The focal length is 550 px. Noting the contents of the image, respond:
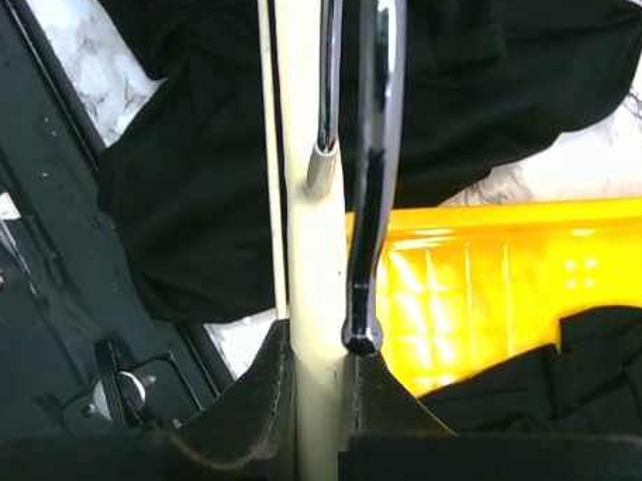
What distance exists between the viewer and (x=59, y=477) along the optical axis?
3.2 cm

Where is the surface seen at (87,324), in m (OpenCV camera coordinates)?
(-0.137, 0.050, 0.331)

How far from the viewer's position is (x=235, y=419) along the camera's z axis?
8.3cm

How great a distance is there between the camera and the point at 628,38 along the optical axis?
33.4 centimetres

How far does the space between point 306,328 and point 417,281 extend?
0.783 feet

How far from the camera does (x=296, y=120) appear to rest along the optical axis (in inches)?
4.58

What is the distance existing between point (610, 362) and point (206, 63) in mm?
306

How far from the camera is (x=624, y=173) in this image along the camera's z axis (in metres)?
0.356

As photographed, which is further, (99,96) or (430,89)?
(99,96)

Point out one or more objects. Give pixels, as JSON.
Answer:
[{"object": "hanger", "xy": [306, 135]}]

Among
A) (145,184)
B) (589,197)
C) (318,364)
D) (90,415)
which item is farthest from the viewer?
(589,197)

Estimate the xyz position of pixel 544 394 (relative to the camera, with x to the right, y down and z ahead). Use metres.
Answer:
(0.144, 0.099, 0.344)

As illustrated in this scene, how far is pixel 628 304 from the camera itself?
35.3 cm

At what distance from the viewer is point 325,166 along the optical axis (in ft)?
0.367

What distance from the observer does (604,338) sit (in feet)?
1.126

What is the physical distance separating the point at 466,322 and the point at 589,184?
12.2 cm

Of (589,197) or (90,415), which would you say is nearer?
(90,415)

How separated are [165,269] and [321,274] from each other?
0.685ft
